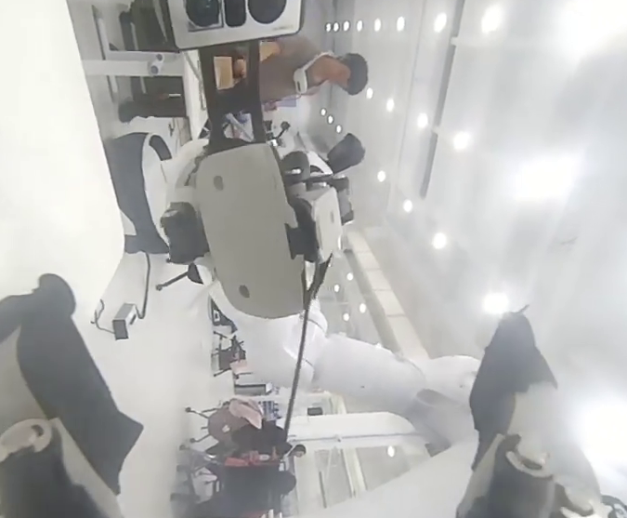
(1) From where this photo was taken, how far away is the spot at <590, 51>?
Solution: Approx. 168.0 in
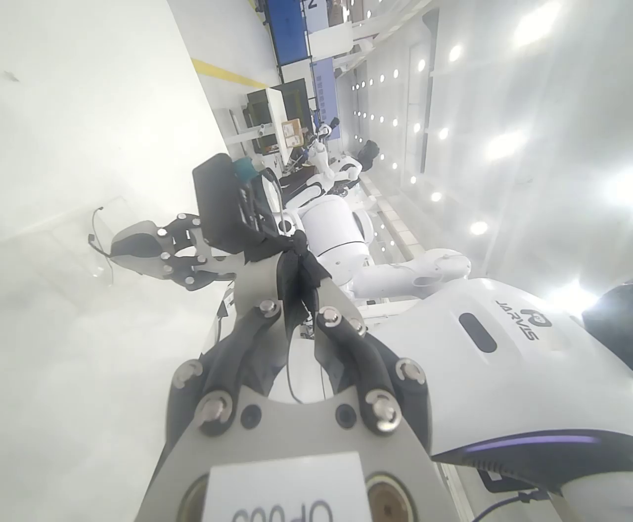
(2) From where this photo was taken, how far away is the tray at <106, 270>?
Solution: Approx. 10.7 in
